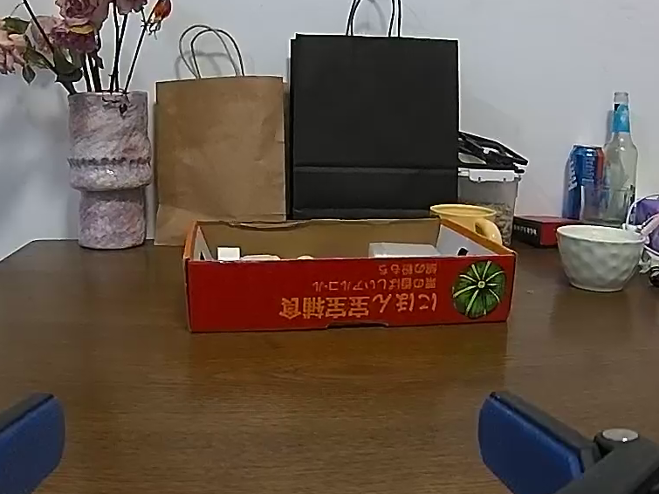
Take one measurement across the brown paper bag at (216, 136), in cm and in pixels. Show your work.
True size ≈ 20.7 cm
Endpoints: (155, 136), (284, 136)
Size in the image = 284 − 155 = 129 px
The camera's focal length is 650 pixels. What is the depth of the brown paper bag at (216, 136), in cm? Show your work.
Depth = focal length × true size / size in the image = 650 × 20.7 / 129 = 104.3 cm
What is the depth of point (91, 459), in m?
0.380
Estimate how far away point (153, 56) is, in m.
1.030
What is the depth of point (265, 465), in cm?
38.1
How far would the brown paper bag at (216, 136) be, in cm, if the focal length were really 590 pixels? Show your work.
Depth = focal length × true size / size in the image = 590 × 20.7 / 129 = 94.7 cm
